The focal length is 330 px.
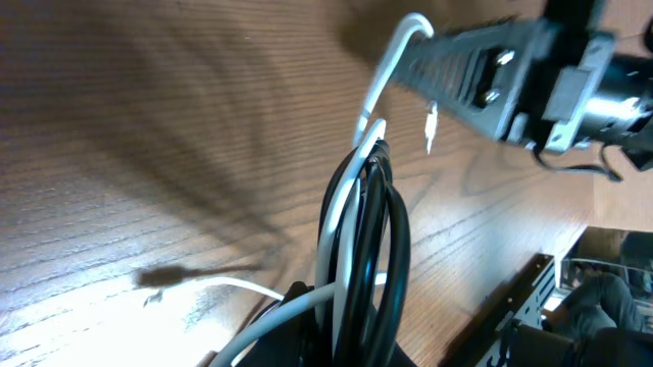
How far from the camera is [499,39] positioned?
177 mm

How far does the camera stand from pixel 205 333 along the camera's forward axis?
187mm

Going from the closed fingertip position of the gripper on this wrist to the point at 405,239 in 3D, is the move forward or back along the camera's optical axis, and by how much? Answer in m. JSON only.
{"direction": "back", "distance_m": 0.018}

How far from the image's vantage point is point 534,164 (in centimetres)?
50.9

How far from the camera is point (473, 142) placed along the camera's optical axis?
38.0cm

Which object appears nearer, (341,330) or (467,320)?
(341,330)

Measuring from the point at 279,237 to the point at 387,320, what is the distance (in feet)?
0.513

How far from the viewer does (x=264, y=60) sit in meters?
0.203

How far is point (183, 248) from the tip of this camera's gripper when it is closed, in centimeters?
11.3

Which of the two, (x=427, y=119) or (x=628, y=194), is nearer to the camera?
(x=427, y=119)

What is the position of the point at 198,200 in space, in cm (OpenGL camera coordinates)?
(-7.1, -0.9, -18.1)

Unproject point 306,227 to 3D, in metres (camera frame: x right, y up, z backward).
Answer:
(-0.015, -0.030, -0.230)

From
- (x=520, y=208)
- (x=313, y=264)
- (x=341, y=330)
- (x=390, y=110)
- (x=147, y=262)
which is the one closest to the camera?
(x=341, y=330)

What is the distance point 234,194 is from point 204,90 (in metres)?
0.060

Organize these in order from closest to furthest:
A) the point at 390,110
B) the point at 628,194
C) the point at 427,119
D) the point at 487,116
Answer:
the point at 487,116, the point at 390,110, the point at 427,119, the point at 628,194

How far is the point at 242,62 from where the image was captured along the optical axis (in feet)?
0.636

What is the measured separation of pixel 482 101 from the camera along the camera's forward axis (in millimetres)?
189

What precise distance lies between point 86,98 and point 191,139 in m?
0.048

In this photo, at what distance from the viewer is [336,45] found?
0.788 ft

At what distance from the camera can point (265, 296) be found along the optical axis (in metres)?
0.211

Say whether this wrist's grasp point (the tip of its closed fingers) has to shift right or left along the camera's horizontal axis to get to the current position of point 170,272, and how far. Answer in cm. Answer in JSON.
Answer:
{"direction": "left", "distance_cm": 8.2}

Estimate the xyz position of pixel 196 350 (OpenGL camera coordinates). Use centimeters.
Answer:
(-7.4, -9.3, -18.4)

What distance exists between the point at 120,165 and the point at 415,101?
242 mm

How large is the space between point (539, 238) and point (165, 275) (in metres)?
0.568

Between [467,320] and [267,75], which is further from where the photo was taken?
[467,320]

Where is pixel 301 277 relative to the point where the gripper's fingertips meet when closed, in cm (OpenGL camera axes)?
(-1.8, -3.1, -13.3)

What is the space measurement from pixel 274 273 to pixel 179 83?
0.127m
